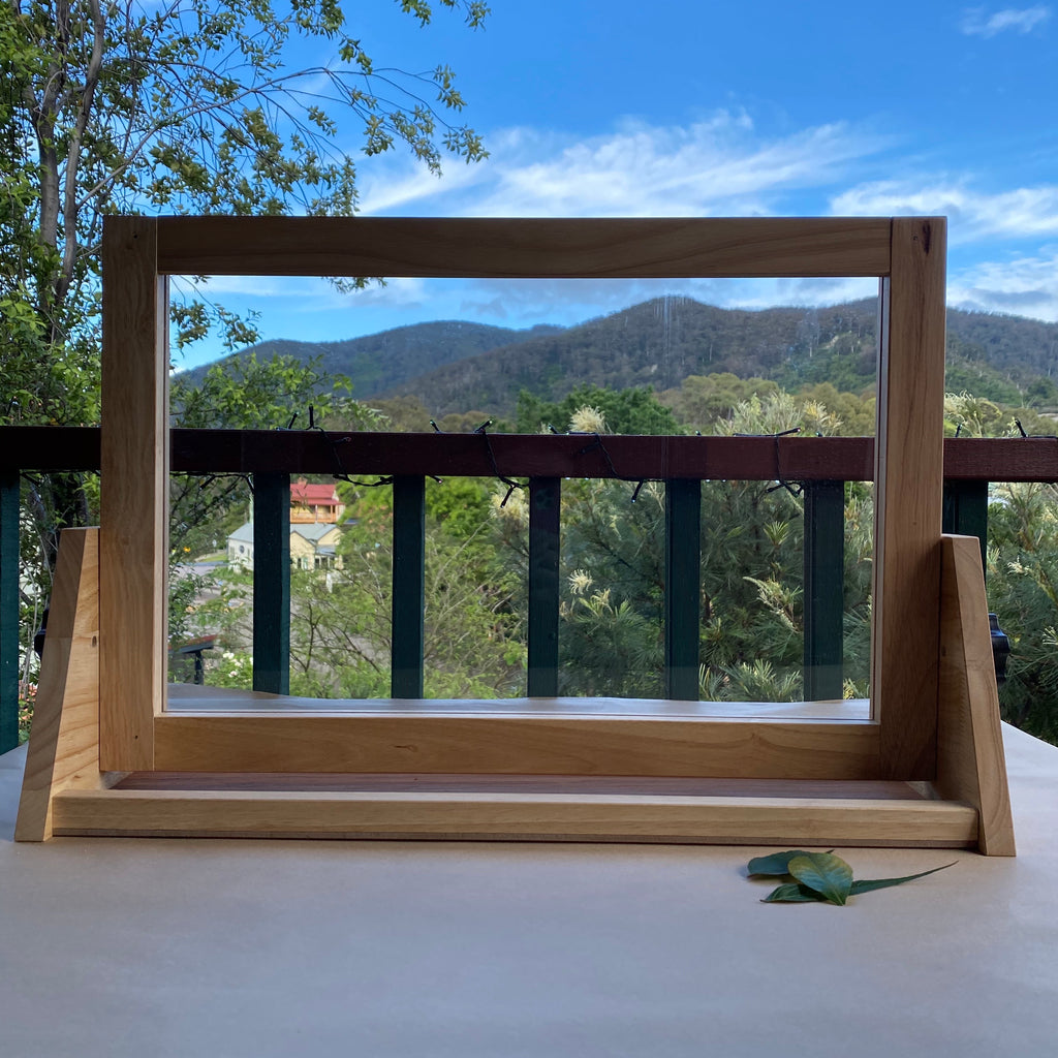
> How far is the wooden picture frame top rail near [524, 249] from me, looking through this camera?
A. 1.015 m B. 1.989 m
A. 1.015 m
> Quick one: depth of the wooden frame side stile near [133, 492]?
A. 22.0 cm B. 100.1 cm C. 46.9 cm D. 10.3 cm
B. 100.1 cm
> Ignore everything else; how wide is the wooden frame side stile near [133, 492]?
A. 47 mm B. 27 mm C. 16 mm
A. 47 mm
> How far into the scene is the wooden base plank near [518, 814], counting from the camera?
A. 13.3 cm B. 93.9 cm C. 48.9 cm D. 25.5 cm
B. 93.9 cm
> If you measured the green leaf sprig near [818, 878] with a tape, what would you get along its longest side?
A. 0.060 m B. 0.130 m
B. 0.130 m
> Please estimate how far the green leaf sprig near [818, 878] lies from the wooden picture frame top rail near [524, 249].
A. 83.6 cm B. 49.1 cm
B. 49.1 cm
